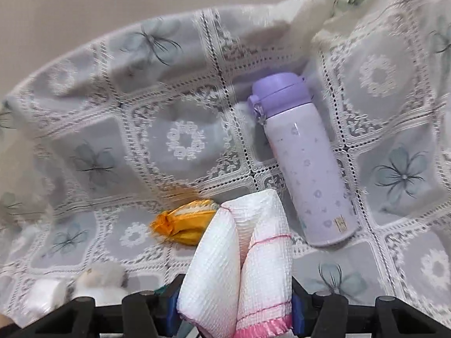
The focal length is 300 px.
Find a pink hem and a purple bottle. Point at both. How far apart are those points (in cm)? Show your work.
Pink hem: at (264, 331), depth ~ 10.7 cm
Purple bottle: at (305, 171), depth ~ 29.1 cm
Difference across the image ~ 10.5 cm
Depth difference = 29.1 - 10.7 = 18.4 cm
Distance = sqrt(difference across the image**2 + depth difference**2) = sqrt(10.5**2 + 18.4**2) = 21.2 cm
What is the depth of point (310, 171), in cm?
29.0
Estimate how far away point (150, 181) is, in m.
0.341
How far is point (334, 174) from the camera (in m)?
0.293
